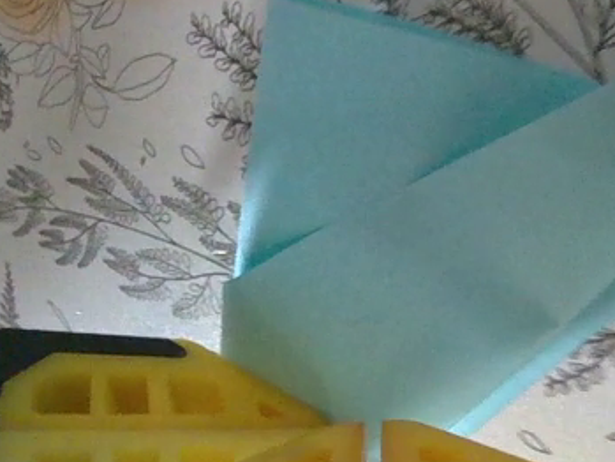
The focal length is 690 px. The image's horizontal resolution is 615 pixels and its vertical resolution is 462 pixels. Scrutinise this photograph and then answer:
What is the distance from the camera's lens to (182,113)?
146 millimetres

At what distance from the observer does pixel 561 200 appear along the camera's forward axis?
0.324 ft

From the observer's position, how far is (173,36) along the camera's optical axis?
0.463ft

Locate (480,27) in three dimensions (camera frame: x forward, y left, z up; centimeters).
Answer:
(10.2, -2.6, 3.1)

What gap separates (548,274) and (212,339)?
0.275ft

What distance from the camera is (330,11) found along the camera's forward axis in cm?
11.5

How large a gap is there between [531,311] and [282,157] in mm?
52

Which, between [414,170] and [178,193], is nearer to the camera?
[414,170]

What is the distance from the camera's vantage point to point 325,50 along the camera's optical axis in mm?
117

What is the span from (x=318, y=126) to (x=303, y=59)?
0.039 ft

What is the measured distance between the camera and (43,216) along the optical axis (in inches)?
7.39

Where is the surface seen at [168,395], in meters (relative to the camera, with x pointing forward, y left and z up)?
(0.137, 0.027, -0.032)

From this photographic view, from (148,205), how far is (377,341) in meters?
0.064

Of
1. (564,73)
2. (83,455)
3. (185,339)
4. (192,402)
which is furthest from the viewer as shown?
(185,339)

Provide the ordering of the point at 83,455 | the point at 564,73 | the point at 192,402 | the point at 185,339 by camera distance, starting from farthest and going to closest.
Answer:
the point at 185,339 → the point at 192,402 → the point at 83,455 → the point at 564,73

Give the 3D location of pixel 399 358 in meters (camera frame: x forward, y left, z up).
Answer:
(0.127, -0.017, -0.023)

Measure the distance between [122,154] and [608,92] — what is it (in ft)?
0.359

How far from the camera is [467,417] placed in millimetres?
123

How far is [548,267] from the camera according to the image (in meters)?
0.104

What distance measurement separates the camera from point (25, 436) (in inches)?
4.65

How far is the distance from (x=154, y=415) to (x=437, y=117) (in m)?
0.075

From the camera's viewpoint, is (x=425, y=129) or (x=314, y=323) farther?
(x=314, y=323)
